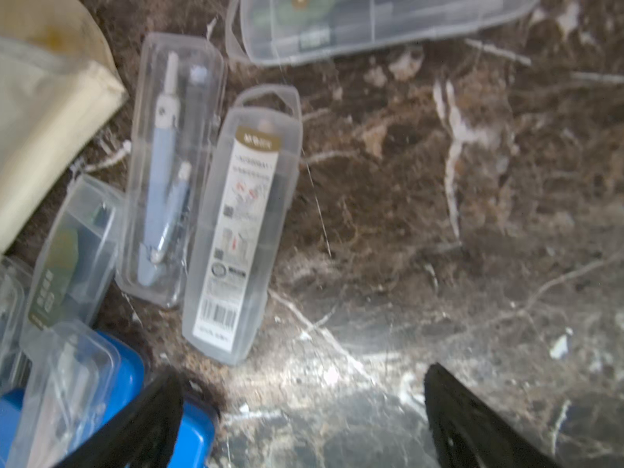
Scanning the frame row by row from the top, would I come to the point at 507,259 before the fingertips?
yes
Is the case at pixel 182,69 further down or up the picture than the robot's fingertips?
up
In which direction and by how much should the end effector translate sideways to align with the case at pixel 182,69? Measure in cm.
left by 6.7 cm
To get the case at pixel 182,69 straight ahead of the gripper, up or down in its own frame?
up
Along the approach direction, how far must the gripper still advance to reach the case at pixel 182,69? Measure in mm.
approximately 101 mm
